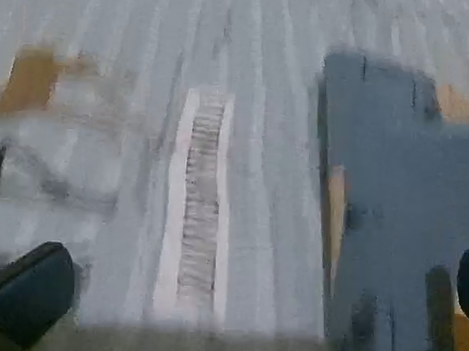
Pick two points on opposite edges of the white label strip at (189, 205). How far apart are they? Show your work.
True span ≈ 2.2 cm
Edges: (168, 204), (228, 208)
Span in pixels = √((228 − 168)² + (208 − 204)²) = 60 px
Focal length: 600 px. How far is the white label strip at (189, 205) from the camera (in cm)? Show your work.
Distance = focal length × true span ÷ span in pixels = 600 × 2.2 ÷ 60 = 22.0 cm
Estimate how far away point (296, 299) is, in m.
0.19
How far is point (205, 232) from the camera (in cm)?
20.6
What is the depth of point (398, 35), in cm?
39.7
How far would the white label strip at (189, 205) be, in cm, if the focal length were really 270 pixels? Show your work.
Distance = focal length × true span ÷ span in pixels = 270 × 2.2 ÷ 60 = 9.9 cm
